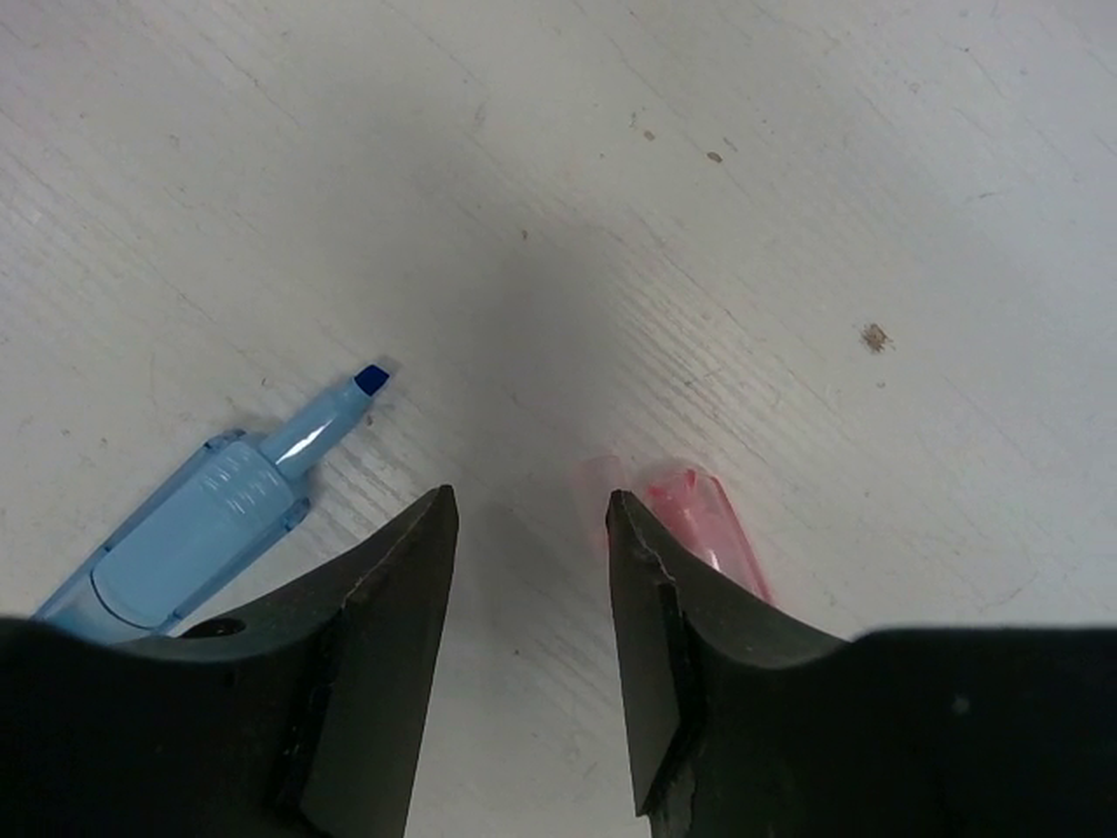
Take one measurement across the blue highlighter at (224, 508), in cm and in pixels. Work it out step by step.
Real span ~ 2.5 cm
Opposite edges: (184, 466), (265, 551)
Span in the image = sqrt((265 - 184)**2 + (551 - 466)**2) = 117 px
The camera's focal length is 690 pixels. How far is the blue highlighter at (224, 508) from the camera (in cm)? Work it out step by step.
Depth = focal length * real span / span in the image = 690 * 2.5 / 117 = 14.7 cm
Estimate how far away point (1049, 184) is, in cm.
15.3
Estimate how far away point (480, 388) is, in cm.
15.8
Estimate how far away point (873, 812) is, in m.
0.034
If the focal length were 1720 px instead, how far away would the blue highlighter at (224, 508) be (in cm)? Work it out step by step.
Depth = focal length * real span / span in the image = 1720 * 2.5 / 117 = 36.8 cm
